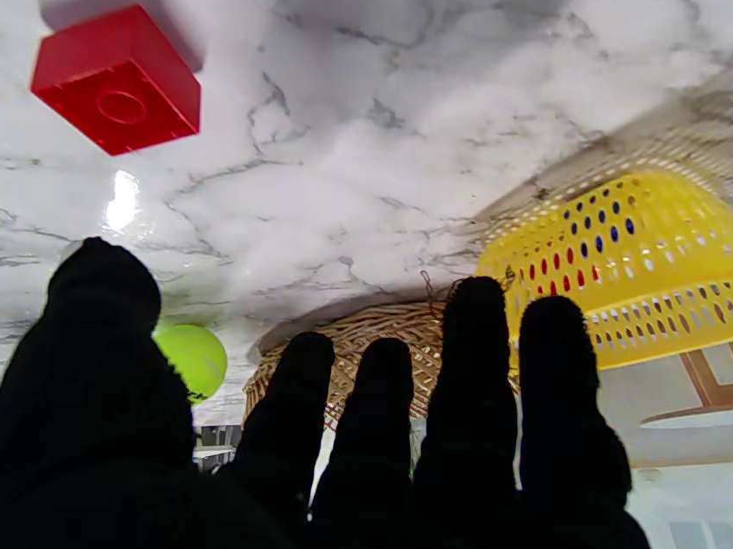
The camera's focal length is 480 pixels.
spatial distance the red block located at (113, 78) to the yellow basket located at (682, 282)	205 mm
breadth of the red block located at (113, 78)	39 mm
